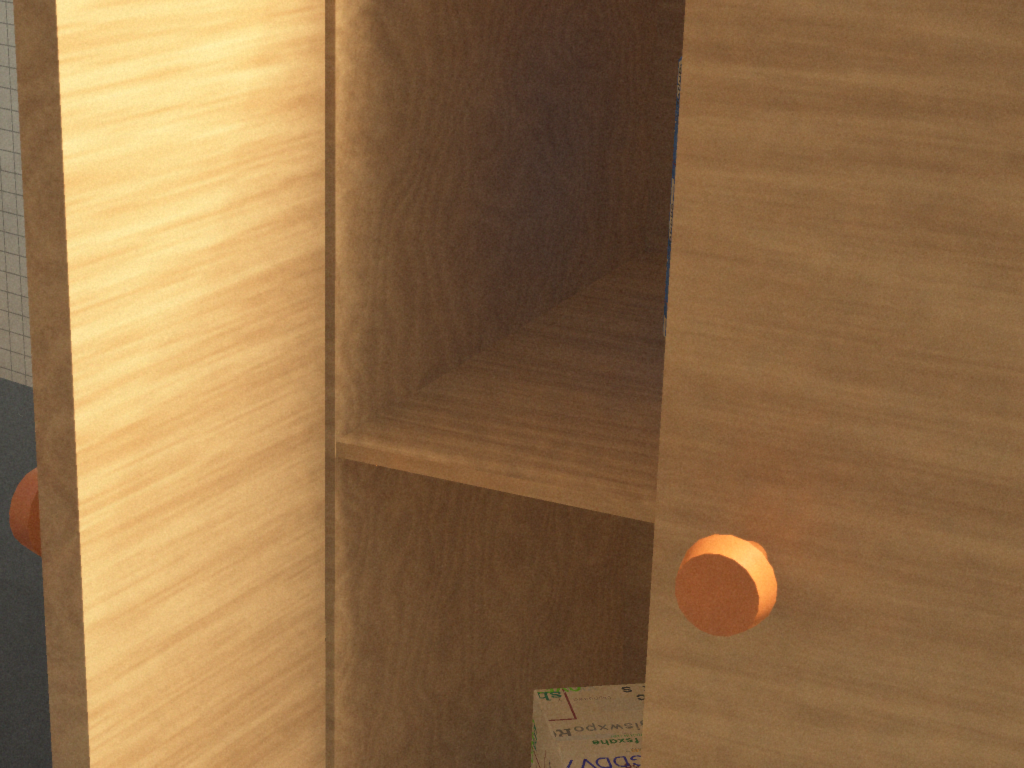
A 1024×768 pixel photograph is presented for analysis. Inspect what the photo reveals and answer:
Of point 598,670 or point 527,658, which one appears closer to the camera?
point 527,658

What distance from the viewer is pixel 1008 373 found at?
507mm

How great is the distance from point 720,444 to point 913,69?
11.7 centimetres

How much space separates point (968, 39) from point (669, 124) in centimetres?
34.2

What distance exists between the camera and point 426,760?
0.728 metres

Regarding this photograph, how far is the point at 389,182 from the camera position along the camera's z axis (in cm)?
62.6

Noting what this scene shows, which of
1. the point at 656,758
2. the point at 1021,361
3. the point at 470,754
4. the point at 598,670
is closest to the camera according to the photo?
the point at 1021,361

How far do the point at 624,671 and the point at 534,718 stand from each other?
15.0 cm

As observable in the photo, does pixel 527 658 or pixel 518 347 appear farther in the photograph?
pixel 527 658

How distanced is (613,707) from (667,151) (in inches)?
9.21

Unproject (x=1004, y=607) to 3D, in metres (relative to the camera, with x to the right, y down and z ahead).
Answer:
(0.131, 0.059, 0.526)

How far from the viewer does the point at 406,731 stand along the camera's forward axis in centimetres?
70.7

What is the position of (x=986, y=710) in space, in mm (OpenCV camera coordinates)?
(128, 88, 537)

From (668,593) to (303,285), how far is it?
14.2 cm

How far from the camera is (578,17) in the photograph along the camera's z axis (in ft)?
2.428

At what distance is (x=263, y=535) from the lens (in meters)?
0.601

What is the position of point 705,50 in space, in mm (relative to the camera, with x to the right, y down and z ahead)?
(50, -87, 517)

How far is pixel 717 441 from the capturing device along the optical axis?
1.798 ft

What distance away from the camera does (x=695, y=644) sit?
570 mm

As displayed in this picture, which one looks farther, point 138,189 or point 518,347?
point 518,347

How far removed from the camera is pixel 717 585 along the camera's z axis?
0.529m

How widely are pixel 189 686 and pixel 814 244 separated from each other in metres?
0.224

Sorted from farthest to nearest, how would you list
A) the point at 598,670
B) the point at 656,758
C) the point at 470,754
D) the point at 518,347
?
the point at 598,670 → the point at 470,754 → the point at 518,347 → the point at 656,758
